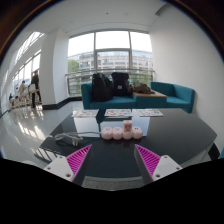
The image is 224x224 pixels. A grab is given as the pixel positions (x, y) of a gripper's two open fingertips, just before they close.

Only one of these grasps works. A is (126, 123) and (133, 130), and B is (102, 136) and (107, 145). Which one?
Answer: A

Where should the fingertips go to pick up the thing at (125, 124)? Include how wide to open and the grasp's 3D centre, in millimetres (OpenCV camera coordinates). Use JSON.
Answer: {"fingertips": [[119, 126], [135, 125]], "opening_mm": 78, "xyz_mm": [72, 68, 414]}

